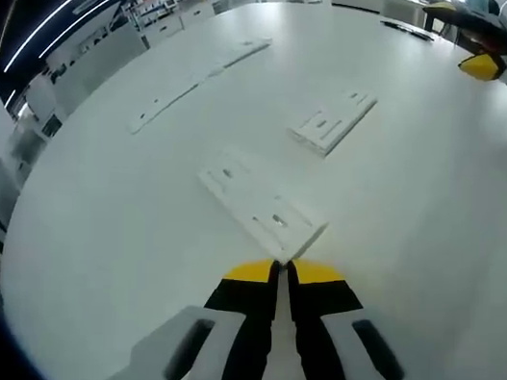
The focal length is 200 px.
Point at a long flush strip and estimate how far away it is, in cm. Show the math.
Position in the image: (275, 223)
Opposite edges: (242, 224), (271, 188)
Apparent span = sqrt((271 - 242)**2 + (224 - 188)**2) = 46 px
True span ~ 3.5 cm
Distance = focal length * true span / apparent span = 200 * 3.5 / 46 = 15.2 cm
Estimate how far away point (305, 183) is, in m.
0.155
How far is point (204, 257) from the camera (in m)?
0.131
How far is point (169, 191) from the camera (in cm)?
16.7
